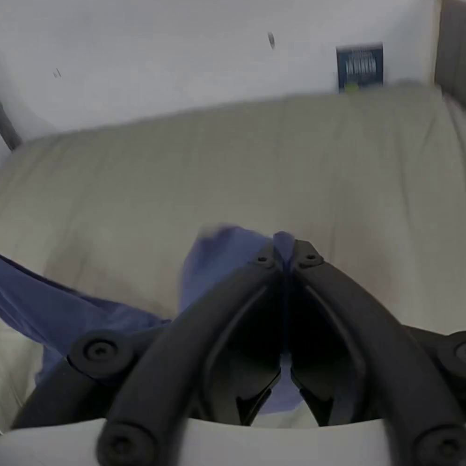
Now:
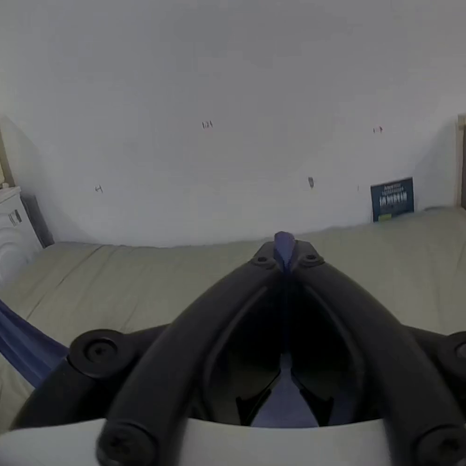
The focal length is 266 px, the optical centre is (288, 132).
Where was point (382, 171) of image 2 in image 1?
[349, 32]
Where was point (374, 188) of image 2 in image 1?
[340, 53]
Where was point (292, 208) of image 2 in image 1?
[251, 70]
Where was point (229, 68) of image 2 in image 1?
out of view
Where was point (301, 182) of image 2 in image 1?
[261, 41]
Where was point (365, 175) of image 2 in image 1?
[331, 36]
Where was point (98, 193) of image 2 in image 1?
[56, 79]
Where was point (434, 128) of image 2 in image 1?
out of view
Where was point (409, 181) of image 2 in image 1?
[379, 49]
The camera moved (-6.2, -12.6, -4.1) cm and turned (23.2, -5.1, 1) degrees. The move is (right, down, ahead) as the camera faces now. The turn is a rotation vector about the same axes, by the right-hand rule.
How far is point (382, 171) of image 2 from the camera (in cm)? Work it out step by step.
Match in image 1: (349, 32)
Lens distortion: too large to triangulate
Depth by eye: about 95.7 cm
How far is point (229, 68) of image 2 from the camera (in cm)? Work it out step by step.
Match in image 1: out of view, so can't triangulate
Depth by eye: about 90.2 cm
